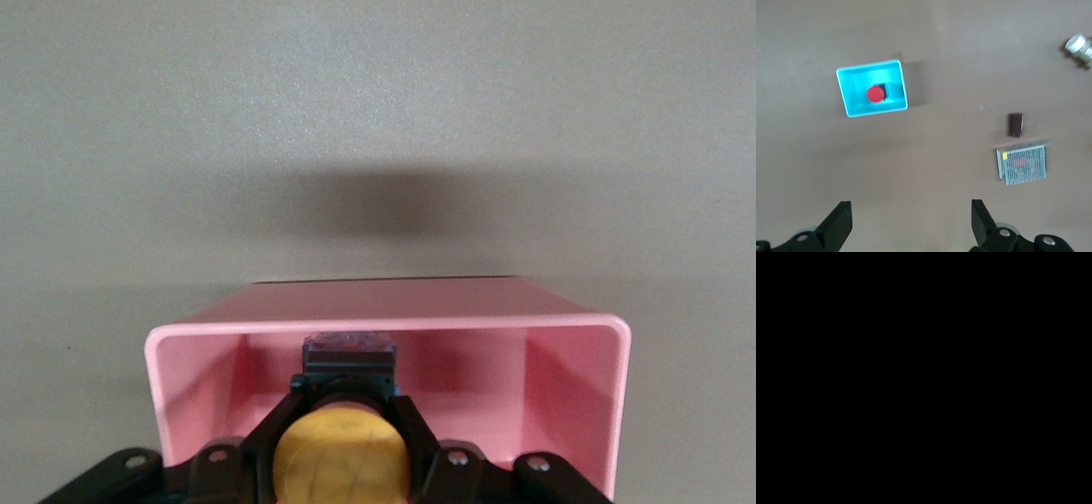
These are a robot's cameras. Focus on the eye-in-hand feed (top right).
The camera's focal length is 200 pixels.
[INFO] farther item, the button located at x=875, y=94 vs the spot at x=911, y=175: spot at x=911, y=175
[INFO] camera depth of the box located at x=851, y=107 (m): 0.487
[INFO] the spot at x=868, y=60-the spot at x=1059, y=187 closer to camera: spot at x=868, y=60
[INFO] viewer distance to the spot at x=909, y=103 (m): 0.532
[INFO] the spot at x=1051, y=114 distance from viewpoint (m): 0.537
